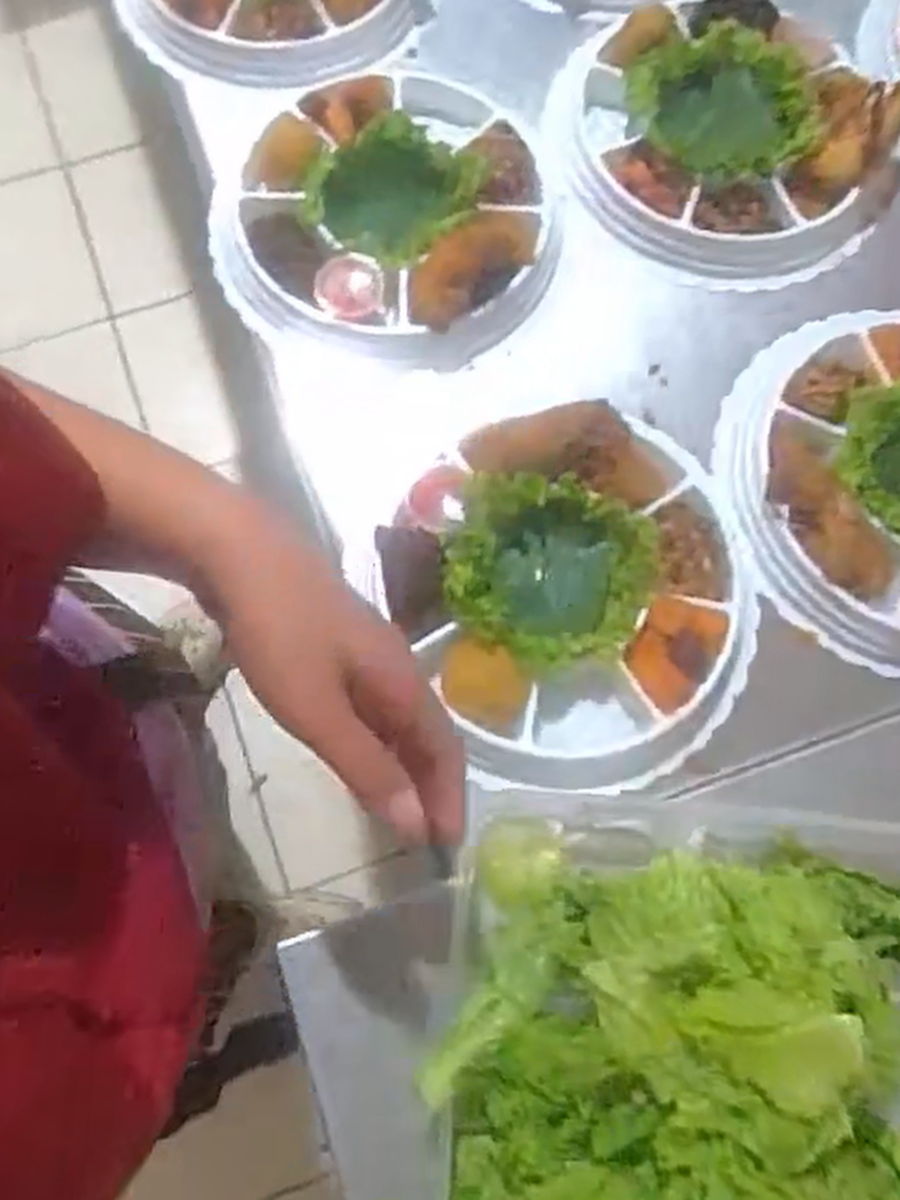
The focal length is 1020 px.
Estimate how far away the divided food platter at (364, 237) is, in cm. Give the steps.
Opposite edges: (209, 220), (556, 220)
True size ≈ 21.6 cm
Size in the image = 556 − 209 = 347 px
Distance from the camera = focal length × true size / size in the image = 1020 × 21.6 / 347 = 63.5 cm
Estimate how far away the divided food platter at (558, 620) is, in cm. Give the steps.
Opposite edges: (470, 430), (676, 770)
True size ≈ 21.6 cm
Size in the image = √((676 − 470)² + (770 − 430)²) = 398 px
Distance from the camera = focal length × true size / size in the image = 1020 × 21.6 / 398 = 55.4 cm
